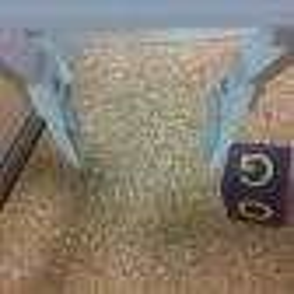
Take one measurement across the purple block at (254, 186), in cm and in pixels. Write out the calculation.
Physical size ~ 4.3 cm
Edges: (252, 220), (258, 146)
Apparent size = sqrt((258 - 252)**2 + (220 - 146)**2) = 74 px
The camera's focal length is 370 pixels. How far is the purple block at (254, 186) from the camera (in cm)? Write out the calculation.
Distance = focal length * physical size / apparent size = 370 * 4.3 / 74 = 21.5 cm
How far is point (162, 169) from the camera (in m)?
0.264
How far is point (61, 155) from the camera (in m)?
0.296
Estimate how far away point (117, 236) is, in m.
0.243
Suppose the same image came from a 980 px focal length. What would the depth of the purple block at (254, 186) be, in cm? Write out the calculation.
Distance = focal length * physical size / apparent size = 980 * 4.3 / 74 = 56.9 cm
